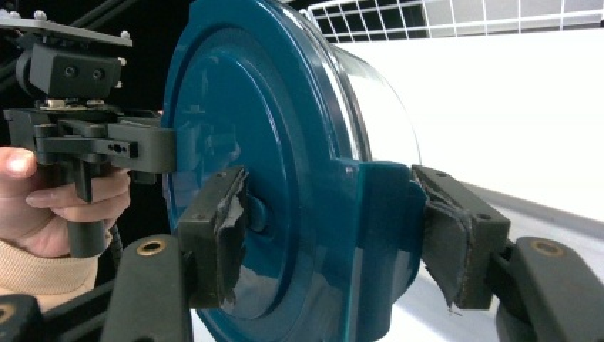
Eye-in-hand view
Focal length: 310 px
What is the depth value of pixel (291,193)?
3.2 in
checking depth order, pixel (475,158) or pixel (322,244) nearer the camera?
pixel (322,244)
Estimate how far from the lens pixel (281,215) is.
3.4 in
